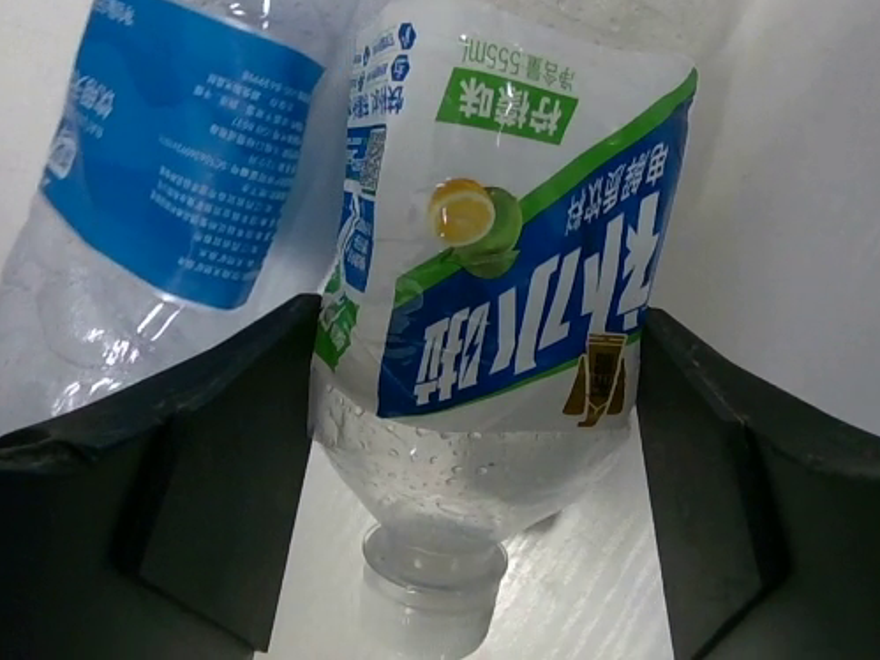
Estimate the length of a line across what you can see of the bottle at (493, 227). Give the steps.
Real span ≈ 5.7 cm
Endpoints: (343, 207), (658, 249)
Span in pixels = sqrt((658 - 343)^2 + (249 - 207)^2) = 318 px
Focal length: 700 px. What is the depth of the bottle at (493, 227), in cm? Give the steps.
Depth = focal length * real span / span in pixels = 700 * 5.7 / 318 = 12.5 cm
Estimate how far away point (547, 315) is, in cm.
11.8
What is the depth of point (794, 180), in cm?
16.8
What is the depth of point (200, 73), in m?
0.156
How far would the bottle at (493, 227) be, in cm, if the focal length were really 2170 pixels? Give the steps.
Depth = focal length * real span / span in pixels = 2170 * 5.7 / 318 = 38.9 cm
